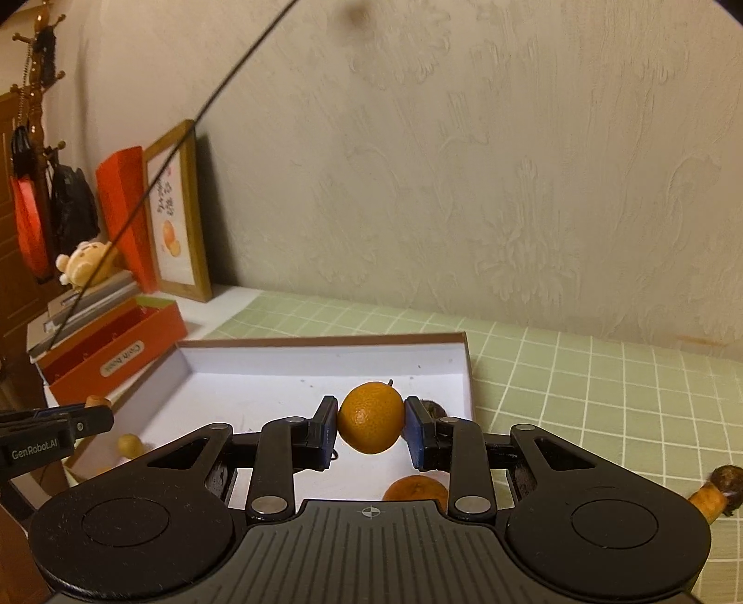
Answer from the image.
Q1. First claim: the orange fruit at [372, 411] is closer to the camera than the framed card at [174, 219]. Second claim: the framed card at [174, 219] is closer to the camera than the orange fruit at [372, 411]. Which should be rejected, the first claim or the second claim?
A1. the second claim

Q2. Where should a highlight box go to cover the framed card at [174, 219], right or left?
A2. left

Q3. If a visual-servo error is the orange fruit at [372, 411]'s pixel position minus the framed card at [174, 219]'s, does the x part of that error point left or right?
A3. right

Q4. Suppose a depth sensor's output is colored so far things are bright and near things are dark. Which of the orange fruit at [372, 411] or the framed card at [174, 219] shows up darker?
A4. the orange fruit

